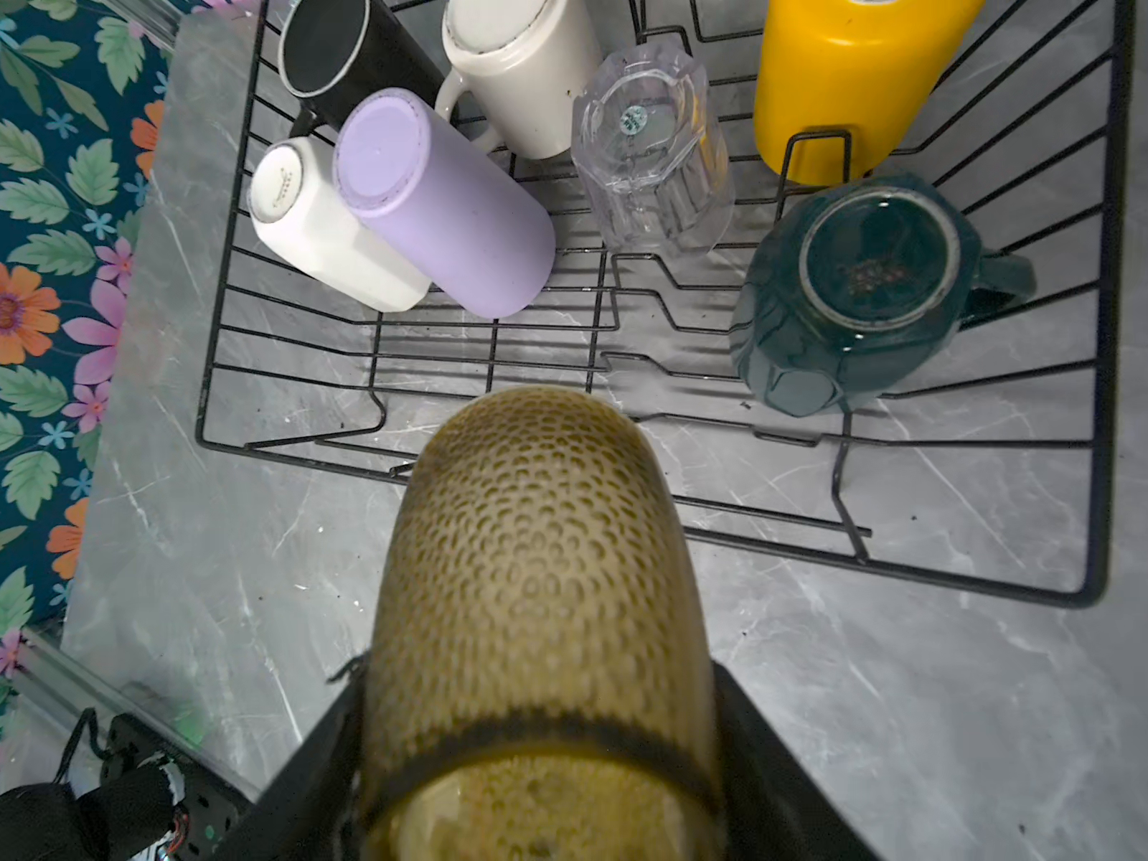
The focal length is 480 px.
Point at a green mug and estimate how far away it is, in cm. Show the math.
Position in the image: (874, 270)
Opposite edges: (808, 199), (916, 368)
Span in the image = √((916 - 808)² + (368 - 199)²) = 201 px
Actual span ≈ 6.8 cm
Distance = focal length × actual span / span in the image = 480 × 6.8 / 201 = 16.2 cm
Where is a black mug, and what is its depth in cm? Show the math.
Position in the image: (348, 52)
Opposite edges: (280, 72), (420, 46)
Span in the image = √((420 - 280)² + (72 - 46)²) = 142 px
Actual span ≈ 9.3 cm
Distance = focal length × actual span / span in the image = 480 × 9.3 / 142 = 31.4 cm
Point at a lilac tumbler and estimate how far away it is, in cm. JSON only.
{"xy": [425, 189], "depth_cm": 22.7}
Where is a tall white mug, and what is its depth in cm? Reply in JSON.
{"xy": [525, 55], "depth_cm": 26.2}
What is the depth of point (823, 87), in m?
0.21
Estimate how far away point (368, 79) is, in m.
0.30
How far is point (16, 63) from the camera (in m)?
0.52
